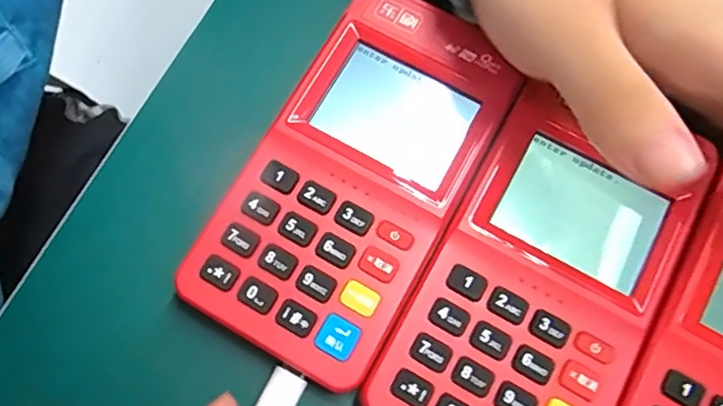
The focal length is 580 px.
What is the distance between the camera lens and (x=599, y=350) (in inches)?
7.20

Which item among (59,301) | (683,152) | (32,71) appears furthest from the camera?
(32,71)

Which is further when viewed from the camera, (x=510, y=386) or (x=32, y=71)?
(x=32, y=71)

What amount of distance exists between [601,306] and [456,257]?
0.154 feet

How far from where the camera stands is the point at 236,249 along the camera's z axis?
0.18 meters

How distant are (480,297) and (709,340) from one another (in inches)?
2.79

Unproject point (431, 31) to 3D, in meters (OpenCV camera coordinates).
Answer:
(0.025, -0.061, 0.210)

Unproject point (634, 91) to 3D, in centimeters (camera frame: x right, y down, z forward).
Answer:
(7.2, -3.0, 16.0)

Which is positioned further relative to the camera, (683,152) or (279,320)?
(279,320)

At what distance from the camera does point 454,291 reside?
0.605 feet

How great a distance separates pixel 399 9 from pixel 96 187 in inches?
5.36

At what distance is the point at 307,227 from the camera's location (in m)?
0.19

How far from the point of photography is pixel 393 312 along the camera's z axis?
0.18 metres

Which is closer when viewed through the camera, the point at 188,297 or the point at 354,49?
the point at 188,297

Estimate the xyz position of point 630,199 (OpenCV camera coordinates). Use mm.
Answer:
(107, -1, 239)

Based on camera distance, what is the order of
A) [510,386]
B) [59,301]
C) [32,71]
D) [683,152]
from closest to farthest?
[683,152]
[510,386]
[59,301]
[32,71]

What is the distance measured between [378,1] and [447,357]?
12.6 centimetres

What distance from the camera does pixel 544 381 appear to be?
17.9cm

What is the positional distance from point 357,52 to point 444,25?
0.03 m

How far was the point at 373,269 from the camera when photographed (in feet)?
0.60

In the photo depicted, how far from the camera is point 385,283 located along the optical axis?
18.4 centimetres

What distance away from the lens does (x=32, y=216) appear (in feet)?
1.06

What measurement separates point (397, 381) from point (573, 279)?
0.07 m
